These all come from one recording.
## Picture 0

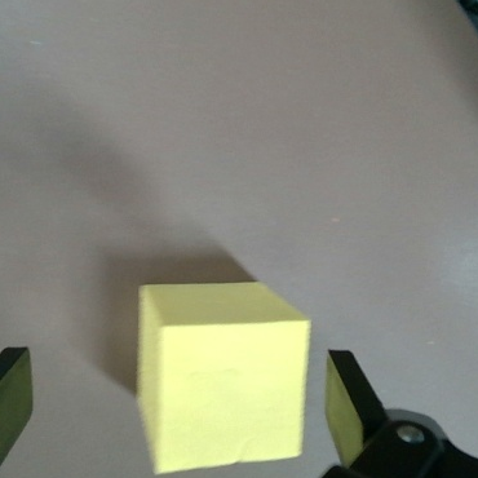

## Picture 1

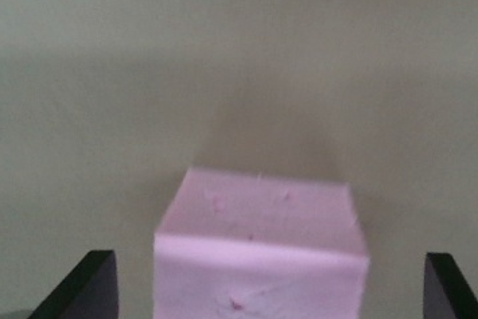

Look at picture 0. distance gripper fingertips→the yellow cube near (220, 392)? 44 mm
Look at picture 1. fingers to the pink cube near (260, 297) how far 20 mm
